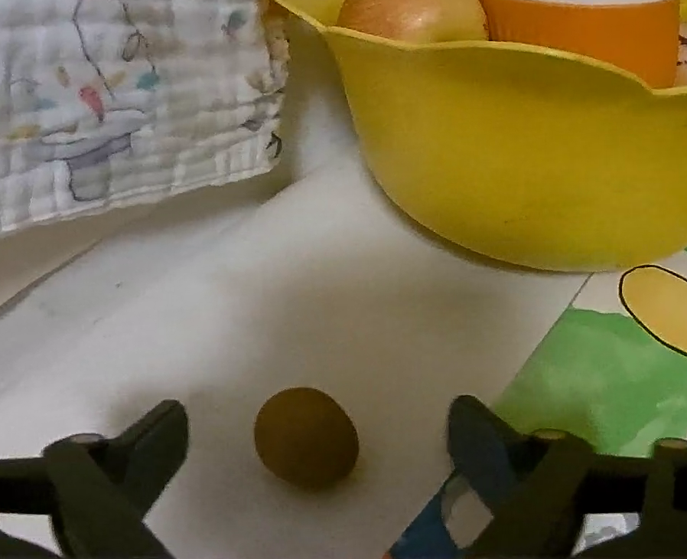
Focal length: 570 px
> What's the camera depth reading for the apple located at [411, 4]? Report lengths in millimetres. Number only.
176
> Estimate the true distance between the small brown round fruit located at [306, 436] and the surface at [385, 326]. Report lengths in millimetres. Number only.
65
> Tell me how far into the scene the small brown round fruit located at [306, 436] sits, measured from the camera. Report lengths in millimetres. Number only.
147
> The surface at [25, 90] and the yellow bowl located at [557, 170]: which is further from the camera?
yellow bowl located at [557, 170]
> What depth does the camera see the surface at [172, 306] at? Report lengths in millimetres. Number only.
216
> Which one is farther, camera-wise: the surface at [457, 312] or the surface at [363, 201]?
surface at [363, 201]
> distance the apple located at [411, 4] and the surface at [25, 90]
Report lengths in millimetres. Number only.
127
